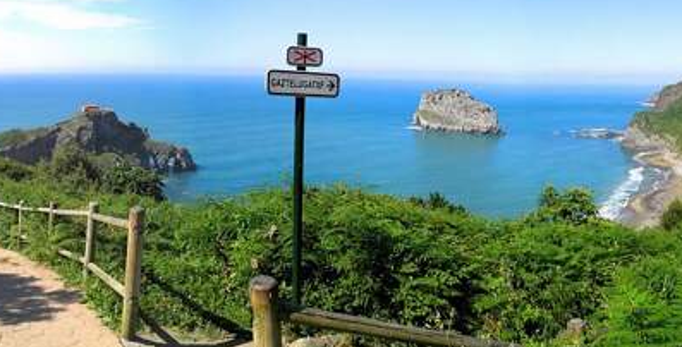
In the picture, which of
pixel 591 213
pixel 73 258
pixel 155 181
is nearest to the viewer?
pixel 73 258

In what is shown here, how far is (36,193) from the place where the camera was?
40.8 feet

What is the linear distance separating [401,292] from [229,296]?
1.96m

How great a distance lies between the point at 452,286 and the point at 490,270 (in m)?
0.59

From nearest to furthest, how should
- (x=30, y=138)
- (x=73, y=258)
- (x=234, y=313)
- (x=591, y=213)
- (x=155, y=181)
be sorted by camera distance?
(x=234, y=313), (x=73, y=258), (x=591, y=213), (x=155, y=181), (x=30, y=138)

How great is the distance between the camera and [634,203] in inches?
2738

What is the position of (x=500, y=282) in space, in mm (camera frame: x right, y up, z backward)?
(1700, -1158, -6178)

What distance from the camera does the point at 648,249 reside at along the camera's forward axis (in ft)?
27.2

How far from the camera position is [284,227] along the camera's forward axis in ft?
21.9

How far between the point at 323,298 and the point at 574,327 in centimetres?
288

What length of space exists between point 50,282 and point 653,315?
6.87 m

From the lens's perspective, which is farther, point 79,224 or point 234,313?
point 79,224

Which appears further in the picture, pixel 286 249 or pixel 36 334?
pixel 286 249

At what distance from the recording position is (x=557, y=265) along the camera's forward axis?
21.5 ft

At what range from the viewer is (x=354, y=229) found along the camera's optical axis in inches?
250

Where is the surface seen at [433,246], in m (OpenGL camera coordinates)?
(1.03, -0.81, -6.47)

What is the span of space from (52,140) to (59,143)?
1.40 meters

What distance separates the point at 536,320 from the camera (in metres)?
5.93

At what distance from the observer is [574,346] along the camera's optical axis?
3468mm

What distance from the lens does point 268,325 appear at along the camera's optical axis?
10.4ft

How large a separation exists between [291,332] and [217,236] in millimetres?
1652

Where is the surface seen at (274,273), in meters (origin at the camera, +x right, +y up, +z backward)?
(-0.74, -1.10, -6.40)

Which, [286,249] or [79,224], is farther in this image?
[79,224]
